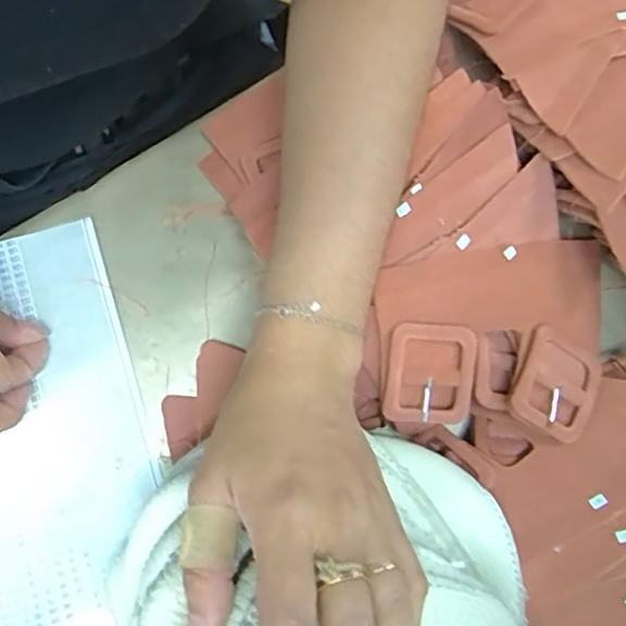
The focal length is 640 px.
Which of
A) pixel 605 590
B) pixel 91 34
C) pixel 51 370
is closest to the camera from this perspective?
pixel 91 34

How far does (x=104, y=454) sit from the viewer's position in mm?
343

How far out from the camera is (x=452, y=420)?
1.102 ft

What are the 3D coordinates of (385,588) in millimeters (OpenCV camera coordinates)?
(26, 99, 230)

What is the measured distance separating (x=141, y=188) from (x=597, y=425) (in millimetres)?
285

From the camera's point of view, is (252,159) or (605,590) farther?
(252,159)

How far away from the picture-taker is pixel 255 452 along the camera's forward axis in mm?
244

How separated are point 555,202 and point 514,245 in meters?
0.045

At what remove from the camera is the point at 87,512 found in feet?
1.104

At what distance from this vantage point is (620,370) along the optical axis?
35.5 cm

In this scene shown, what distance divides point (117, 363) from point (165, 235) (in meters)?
0.078

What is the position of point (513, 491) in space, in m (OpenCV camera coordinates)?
(0.102, 0.091, 0.323)

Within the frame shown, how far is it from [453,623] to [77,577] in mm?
192

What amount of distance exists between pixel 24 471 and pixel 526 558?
26.2 cm

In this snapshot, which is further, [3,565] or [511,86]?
[511,86]

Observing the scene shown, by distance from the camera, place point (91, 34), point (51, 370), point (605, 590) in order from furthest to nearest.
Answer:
point (51, 370), point (605, 590), point (91, 34)

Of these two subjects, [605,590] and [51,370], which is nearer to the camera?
[605,590]

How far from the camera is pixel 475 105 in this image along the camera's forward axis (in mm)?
368

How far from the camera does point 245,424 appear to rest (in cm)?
25.3

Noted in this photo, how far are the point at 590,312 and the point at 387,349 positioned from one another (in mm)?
128

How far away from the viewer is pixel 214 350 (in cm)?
36.0

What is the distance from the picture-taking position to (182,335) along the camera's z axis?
0.360 metres

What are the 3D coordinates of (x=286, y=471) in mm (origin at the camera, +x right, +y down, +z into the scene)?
(-10, 59, 237)
